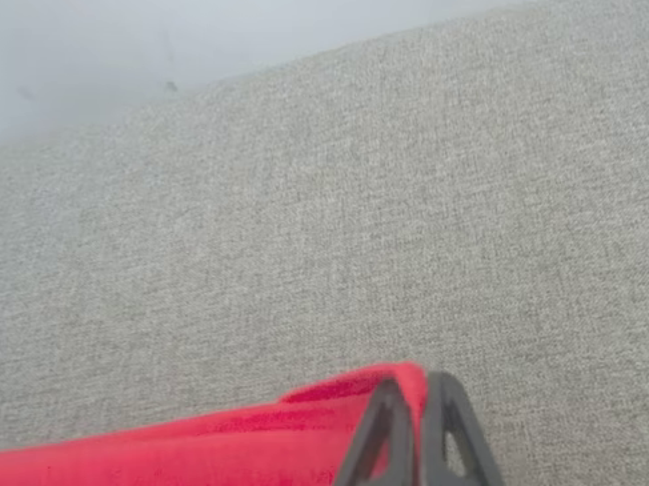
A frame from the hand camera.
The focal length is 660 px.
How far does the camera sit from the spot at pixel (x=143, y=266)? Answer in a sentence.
Relative to the camera, the spot at pixel (x=143, y=266) sits at a depth of 22.9 cm.
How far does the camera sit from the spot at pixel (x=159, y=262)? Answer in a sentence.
Relative to the camera, the spot at pixel (x=159, y=262) sits at a depth of 22.8 cm.
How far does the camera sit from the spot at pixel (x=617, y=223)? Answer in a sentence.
Relative to the camera, the spot at pixel (x=617, y=223) sits at a depth of 17.8 cm.
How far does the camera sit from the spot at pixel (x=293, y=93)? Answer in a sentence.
Relative to the camera, the spot at pixel (x=293, y=93) sits at a depth of 27.1 cm.
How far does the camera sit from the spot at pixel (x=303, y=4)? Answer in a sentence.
Relative to the camera, the spot at pixel (x=303, y=4) sits at a depth of 41.5 cm.
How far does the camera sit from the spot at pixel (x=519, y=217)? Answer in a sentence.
Relative to the camera, the spot at pixel (x=519, y=217) sits at a depth of 19.1 cm.
